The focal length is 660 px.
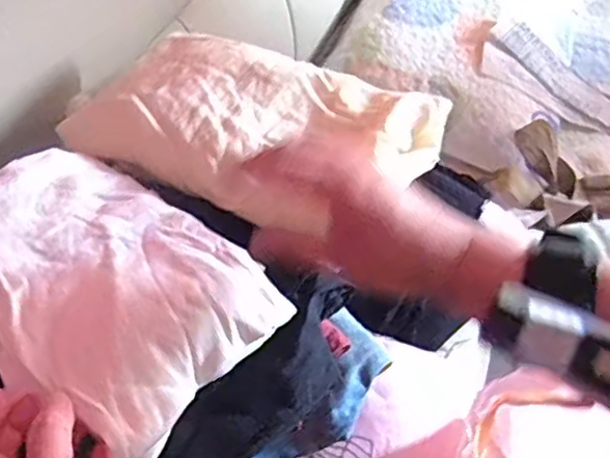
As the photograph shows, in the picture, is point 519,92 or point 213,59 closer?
point 213,59

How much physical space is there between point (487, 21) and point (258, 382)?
961 millimetres

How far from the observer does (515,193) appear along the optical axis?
0.913 metres

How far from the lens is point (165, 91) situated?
546 millimetres

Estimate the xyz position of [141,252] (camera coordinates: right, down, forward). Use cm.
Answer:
(-11.4, 1.7, 46.0)

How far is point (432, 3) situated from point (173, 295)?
0.958 metres

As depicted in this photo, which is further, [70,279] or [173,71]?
[173,71]

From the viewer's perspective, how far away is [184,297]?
1.395 ft

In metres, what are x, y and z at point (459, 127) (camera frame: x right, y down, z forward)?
(0.243, -0.161, 1.059)

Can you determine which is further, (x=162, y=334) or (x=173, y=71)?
(x=173, y=71)

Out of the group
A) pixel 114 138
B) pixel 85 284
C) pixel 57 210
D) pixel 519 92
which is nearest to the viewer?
pixel 85 284

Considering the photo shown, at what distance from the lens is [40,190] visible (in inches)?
19.35

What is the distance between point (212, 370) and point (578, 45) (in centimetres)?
116.5

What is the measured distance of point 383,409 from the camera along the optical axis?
1.859 ft

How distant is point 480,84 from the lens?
3.637 ft

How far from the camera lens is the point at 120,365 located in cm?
39.9

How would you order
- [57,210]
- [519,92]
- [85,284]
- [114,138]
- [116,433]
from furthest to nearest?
[519,92]
[114,138]
[57,210]
[85,284]
[116,433]

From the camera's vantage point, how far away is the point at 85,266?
0.448 metres

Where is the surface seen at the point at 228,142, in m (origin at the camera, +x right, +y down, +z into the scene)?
(-0.060, -0.068, 0.518)

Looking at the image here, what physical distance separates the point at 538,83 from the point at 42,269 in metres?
0.976

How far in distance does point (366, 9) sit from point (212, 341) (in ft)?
3.044

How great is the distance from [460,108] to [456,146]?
0.200 ft

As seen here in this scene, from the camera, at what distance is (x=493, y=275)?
14.10 inches
